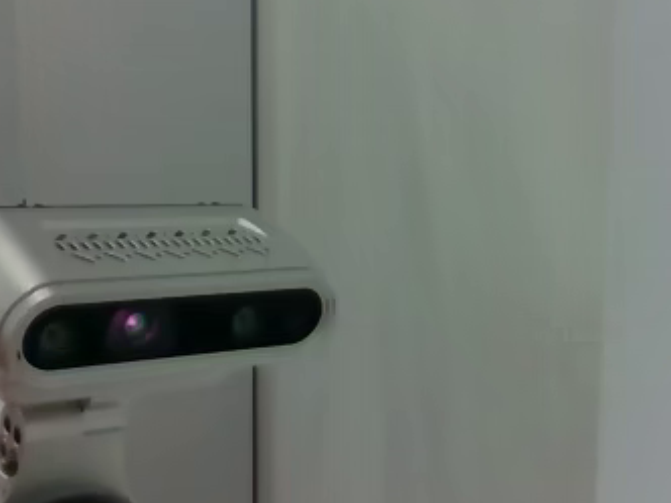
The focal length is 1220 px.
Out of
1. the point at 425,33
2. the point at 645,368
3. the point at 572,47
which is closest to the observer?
the point at 645,368

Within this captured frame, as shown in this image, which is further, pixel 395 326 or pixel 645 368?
pixel 395 326

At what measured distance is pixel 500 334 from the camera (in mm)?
1399

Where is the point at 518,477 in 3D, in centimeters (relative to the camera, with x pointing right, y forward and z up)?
(20.5, 136.5, -25.4)

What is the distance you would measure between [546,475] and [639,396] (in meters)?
0.569

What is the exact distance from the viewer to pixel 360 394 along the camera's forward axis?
1823 mm

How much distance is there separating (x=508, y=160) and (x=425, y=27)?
283mm

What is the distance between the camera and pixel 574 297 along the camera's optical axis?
124.3 centimetres

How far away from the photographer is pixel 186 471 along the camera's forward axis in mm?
2348

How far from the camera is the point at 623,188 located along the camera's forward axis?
762 mm

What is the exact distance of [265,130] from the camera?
223.1 centimetres

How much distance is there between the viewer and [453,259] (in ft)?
4.955

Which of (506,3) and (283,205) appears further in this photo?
(283,205)

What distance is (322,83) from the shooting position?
1.943 meters

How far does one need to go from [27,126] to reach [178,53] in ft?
0.969

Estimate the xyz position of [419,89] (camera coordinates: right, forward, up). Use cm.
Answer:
(11.0, 159.6, 21.2)

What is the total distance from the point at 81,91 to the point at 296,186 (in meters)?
0.435

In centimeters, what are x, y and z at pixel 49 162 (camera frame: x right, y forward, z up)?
(-50.4, 220.4, 15.7)

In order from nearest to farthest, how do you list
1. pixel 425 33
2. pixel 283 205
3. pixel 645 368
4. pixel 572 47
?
pixel 645 368 → pixel 572 47 → pixel 425 33 → pixel 283 205

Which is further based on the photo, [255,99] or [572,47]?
[255,99]

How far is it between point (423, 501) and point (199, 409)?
812 mm

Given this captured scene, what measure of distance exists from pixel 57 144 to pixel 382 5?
762 millimetres

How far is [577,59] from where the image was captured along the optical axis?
123.1 centimetres
